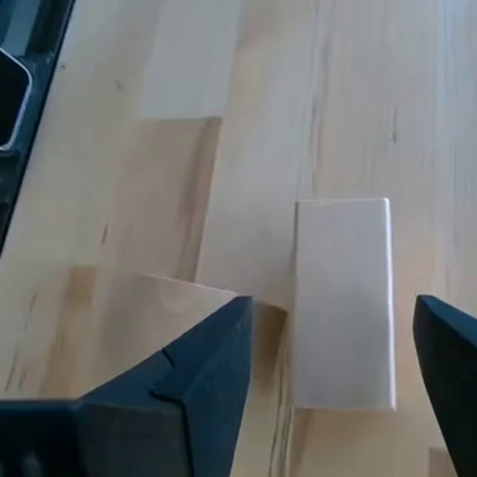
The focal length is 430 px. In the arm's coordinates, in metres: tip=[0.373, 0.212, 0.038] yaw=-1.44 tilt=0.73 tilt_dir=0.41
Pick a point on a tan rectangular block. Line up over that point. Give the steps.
Tan rectangular block: pixel (342, 298)
Spot straight below the gripper: (345, 321)
Error right in the picture ≈ 0.000 m
Error up in the picture ≈ 0.006 m
Picture right, in the arm's axes = (cos(yaw), sin(yaw)) = (cos(-1.44), sin(-1.44)) = (0.130, -0.991)
Picture up, in the arm's axes = (-sin(yaw), cos(yaw)) = (0.991, 0.130)
Move = error right × picture right + error up × picture up = 0.000 × (0.130, -0.991) + 0.006 × (0.991, 0.130) = (0.006, 0.001) m
Goal = tip + move = (0.373, 0.212) + (0.006, 0.001) = (0.379, 0.213) m
Distance to move = √(0.006² + 0.001²) = 0.006 m
Lined up to begin with (within 0.02 m)? 0.006 < 0.02, so yes
